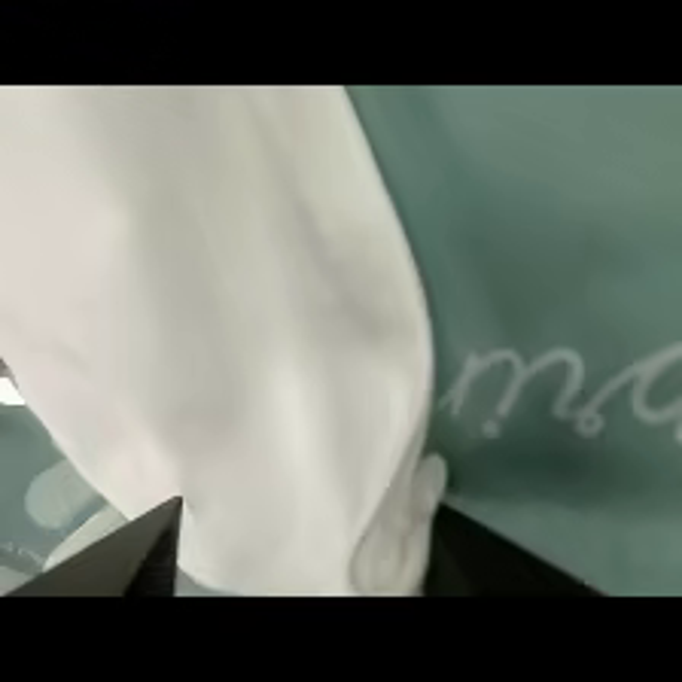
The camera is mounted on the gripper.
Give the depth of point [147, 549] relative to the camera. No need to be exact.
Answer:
Roughly 158 mm.
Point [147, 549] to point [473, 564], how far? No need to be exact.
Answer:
Around 73 mm, point to point.
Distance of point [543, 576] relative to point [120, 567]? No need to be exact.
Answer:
Just about 87 mm.
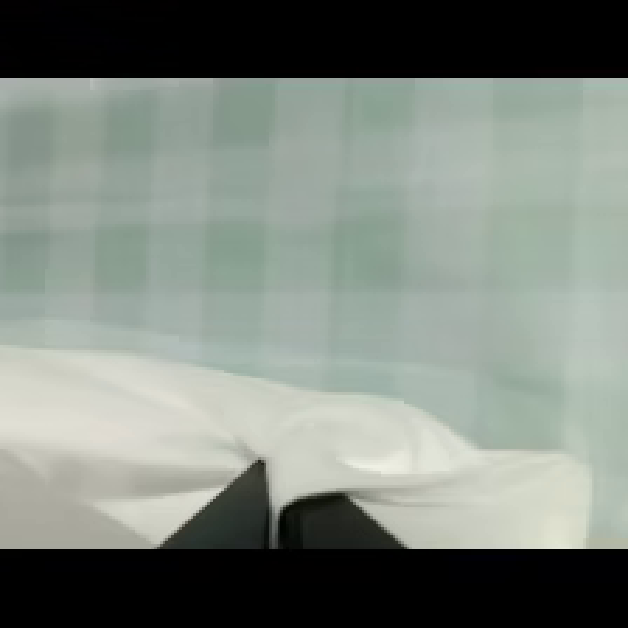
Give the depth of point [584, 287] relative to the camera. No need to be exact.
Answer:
Roughly 304 mm.
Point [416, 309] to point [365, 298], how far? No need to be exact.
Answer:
Around 28 mm, point to point.
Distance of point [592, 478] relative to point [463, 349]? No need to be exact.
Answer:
Just about 84 mm.
